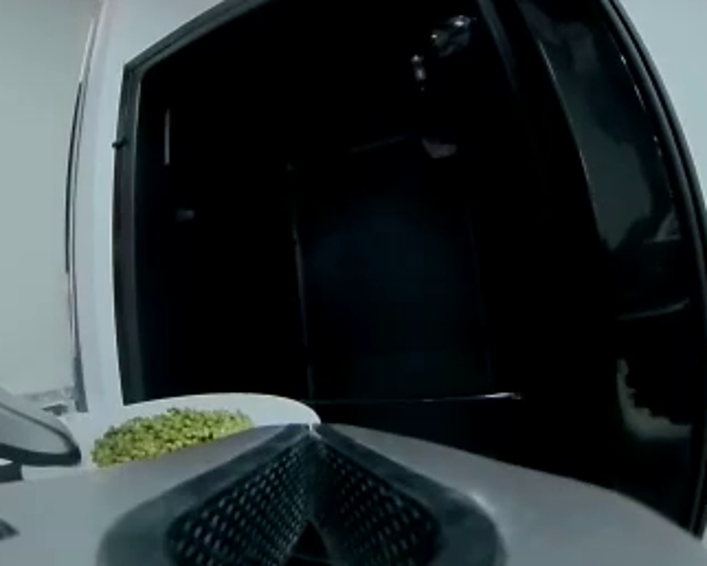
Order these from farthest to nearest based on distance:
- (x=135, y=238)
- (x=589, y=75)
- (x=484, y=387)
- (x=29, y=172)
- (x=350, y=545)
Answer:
(x=29, y=172) → (x=484, y=387) → (x=135, y=238) → (x=589, y=75) → (x=350, y=545)

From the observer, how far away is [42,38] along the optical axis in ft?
2.92

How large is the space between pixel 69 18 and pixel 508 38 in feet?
6.65

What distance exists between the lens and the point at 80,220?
103.0 centimetres

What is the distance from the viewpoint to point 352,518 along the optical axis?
8.8 centimetres

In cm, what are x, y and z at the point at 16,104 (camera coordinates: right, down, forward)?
(-136.5, -73.2, 84.0)

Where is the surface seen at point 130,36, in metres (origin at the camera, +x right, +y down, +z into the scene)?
(-1.017, -1.165, 1.109)

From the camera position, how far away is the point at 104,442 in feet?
0.44

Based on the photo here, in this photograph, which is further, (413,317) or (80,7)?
(80,7)

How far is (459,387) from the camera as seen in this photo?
1.451 ft

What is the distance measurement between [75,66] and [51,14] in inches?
12.92

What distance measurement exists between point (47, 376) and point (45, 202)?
2.317 ft

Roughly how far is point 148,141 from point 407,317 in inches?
15.13

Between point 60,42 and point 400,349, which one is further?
point 60,42

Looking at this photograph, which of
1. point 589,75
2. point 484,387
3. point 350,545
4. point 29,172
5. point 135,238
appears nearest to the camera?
point 350,545

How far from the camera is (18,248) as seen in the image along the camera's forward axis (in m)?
0.89

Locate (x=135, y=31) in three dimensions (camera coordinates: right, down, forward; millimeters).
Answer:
(-1014, -1208, 1128)

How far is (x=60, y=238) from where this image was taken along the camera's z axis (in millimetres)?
1041

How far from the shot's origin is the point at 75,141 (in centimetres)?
107.4

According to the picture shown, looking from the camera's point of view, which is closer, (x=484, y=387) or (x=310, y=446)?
(x=310, y=446)

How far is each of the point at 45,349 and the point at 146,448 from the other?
4.511ft

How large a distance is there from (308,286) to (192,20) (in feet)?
1.26

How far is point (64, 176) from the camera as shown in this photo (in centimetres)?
105.1
